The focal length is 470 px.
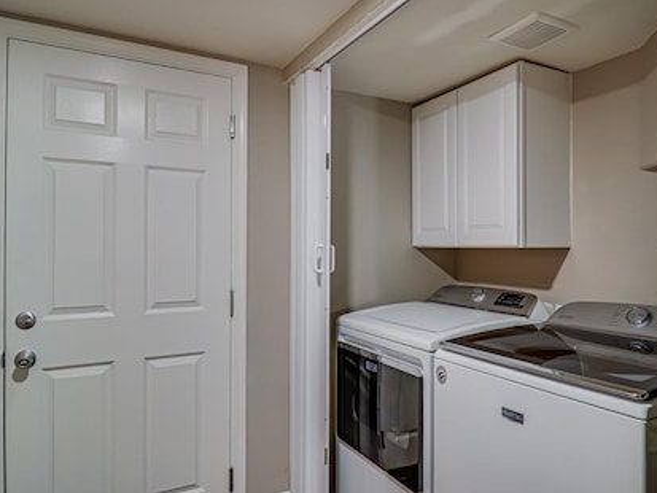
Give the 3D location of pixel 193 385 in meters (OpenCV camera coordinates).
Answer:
(-0.59, 0.61, 2.17)

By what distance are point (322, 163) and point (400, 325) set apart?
78cm

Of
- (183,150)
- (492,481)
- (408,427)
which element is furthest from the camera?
(183,150)

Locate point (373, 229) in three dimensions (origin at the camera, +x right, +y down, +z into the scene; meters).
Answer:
(0.25, -0.09, 2.56)

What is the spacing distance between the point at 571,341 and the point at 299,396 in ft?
3.99

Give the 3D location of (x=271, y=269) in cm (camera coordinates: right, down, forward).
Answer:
(-26, 11, 230)

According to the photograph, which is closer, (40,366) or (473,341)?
(473,341)

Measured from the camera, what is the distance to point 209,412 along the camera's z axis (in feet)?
7.20

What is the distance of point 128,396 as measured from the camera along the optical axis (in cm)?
206

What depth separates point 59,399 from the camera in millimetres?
1969

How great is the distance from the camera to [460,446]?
4.97 feet

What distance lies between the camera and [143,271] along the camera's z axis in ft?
6.80

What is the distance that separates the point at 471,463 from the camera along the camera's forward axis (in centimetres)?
147

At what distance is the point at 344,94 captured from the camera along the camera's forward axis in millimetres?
2499

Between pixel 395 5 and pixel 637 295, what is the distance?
1.48 meters

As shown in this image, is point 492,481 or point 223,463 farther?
point 223,463

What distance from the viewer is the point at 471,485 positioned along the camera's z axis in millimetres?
1470

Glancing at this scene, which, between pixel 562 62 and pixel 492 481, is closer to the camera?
pixel 492 481

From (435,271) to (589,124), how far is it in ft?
3.76

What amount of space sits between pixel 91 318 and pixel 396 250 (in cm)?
150

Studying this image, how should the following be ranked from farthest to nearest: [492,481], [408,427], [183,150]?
[183,150] > [408,427] > [492,481]

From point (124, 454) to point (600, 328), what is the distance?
1972 millimetres

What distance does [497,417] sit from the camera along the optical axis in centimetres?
138
